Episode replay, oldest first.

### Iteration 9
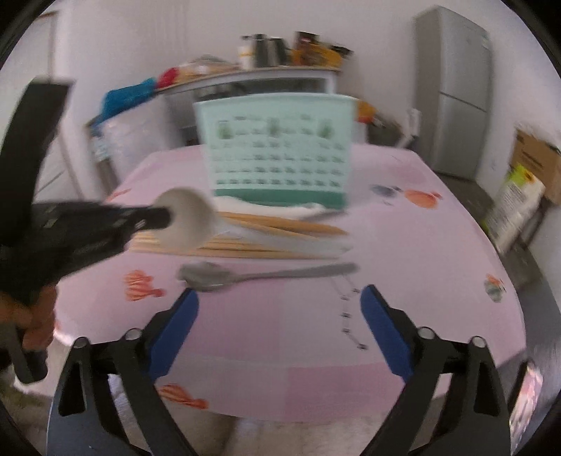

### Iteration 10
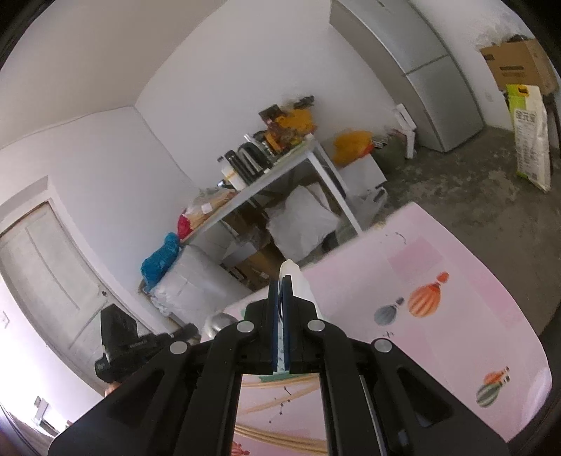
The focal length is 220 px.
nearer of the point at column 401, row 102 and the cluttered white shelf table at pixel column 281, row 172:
cluttered white shelf table at pixel column 281, row 172
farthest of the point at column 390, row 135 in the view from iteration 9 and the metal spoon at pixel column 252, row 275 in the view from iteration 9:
point at column 390, row 135 in the view from iteration 9
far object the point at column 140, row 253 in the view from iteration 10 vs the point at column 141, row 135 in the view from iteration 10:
point at column 141, row 135 in the view from iteration 10
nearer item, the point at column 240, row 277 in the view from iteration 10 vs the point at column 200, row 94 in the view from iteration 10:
point at column 240, row 277 in the view from iteration 10
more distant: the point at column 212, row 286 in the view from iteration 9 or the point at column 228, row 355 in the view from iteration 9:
point at column 212, row 286 in the view from iteration 9
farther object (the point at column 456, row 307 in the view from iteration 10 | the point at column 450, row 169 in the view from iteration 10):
point at column 450, row 169 in the view from iteration 10
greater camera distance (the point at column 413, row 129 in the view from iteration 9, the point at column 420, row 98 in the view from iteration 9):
point at column 413, row 129 in the view from iteration 9
